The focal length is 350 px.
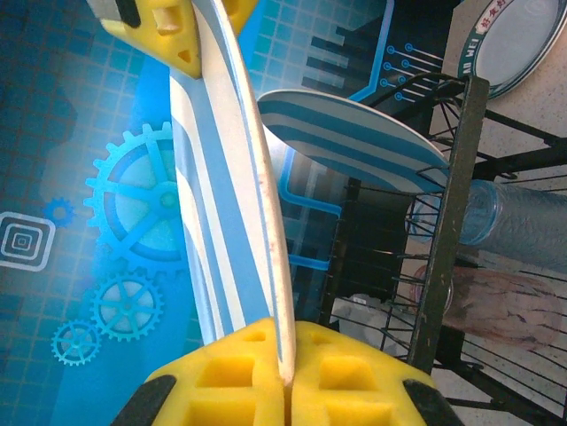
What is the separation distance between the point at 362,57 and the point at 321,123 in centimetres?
47.4

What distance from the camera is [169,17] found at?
12.0 cm

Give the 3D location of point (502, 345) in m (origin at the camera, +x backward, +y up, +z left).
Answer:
(-0.451, -0.176, -0.290)

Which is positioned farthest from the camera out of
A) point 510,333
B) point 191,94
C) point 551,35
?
point 551,35

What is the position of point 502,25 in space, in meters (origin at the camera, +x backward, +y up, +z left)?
(-0.573, 0.314, -0.369)

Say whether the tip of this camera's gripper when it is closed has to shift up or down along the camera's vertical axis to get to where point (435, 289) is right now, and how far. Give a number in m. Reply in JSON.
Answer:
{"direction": "down", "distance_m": 0.021}

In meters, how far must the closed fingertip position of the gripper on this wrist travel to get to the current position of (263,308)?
0.02

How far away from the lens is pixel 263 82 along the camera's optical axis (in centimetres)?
67.2

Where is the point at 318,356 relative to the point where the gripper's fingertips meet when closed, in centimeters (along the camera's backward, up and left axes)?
(2.2, 0.5, -0.6)

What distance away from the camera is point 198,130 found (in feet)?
0.55

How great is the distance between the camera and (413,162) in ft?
1.05

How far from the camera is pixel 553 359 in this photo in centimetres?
37.8

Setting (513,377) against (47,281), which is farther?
(47,281)

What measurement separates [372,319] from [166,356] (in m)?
0.38

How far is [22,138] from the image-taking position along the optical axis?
1.927 feet

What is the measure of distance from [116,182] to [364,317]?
50.1 cm

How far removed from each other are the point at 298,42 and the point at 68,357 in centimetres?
72.4

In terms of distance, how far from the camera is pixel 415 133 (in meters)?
0.26

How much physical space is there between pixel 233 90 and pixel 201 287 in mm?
131

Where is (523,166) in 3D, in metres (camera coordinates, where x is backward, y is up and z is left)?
(-0.433, 0.058, -0.304)

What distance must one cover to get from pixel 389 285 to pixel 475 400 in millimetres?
272

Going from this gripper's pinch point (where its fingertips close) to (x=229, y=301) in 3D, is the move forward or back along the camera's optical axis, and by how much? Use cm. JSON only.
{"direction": "forward", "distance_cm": 5.9}

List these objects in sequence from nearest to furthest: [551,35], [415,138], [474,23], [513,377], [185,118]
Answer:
1. [185,118]
2. [415,138]
3. [513,377]
4. [551,35]
5. [474,23]

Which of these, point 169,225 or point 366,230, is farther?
point 366,230

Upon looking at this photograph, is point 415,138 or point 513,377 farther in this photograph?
point 513,377

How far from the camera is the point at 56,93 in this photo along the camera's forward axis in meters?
0.60

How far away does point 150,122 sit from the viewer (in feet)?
2.07
